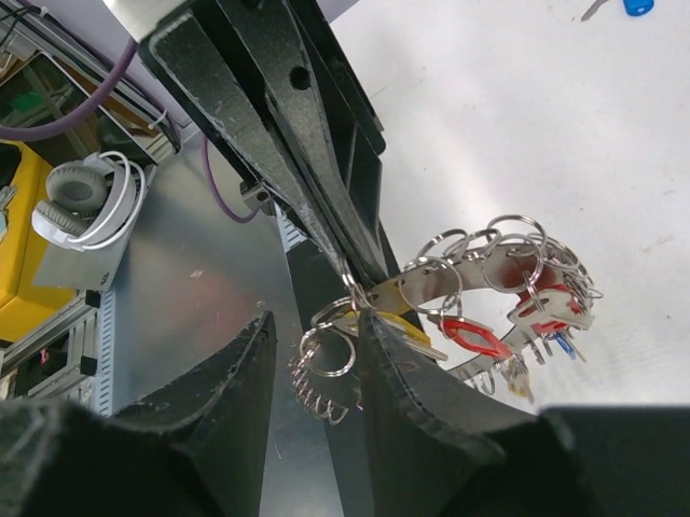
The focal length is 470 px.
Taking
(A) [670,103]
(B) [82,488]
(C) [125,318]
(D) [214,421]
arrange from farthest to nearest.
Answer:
(C) [125,318], (A) [670,103], (D) [214,421], (B) [82,488]

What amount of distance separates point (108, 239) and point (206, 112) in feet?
2.221

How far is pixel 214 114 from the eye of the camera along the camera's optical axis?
0.177 meters

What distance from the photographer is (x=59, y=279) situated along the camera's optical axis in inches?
33.04

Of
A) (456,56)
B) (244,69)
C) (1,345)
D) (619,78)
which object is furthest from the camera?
(1,345)

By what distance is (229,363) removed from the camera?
9.6 centimetres

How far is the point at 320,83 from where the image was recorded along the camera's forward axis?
0.197m

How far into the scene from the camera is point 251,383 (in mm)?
88

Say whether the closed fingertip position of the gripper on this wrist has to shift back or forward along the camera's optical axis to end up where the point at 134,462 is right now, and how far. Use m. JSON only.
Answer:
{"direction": "back", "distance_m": 0.108}

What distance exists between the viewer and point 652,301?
1.165 feet

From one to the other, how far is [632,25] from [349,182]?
1.374 ft

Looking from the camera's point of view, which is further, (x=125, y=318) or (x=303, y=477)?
(x=125, y=318)

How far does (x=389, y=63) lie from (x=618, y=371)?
0.458 meters

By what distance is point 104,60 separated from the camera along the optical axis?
71.4cm

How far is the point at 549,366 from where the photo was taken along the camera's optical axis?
1.223ft

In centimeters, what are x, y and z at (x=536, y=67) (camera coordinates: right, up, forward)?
(19.9, 20.0, 49.5)

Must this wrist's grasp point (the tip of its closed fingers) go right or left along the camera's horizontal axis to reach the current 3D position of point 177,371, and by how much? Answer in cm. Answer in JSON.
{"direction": "left", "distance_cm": 21.1}

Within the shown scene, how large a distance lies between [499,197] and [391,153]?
5.86 inches

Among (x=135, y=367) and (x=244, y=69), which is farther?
(x=135, y=367)

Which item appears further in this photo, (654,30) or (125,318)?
(125,318)

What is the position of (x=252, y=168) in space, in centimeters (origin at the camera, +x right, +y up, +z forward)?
(-3.8, 3.7, 19.1)

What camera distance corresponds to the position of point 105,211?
2.450 feet

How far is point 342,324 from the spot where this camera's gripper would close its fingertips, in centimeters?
2.8

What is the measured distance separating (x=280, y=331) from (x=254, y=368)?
445 millimetres

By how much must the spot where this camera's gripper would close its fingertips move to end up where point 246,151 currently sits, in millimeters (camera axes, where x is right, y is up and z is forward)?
(-29, 60, 29)

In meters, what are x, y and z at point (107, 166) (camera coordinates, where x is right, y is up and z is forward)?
(-0.432, 0.167, 0.821)

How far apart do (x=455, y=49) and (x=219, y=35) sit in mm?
462
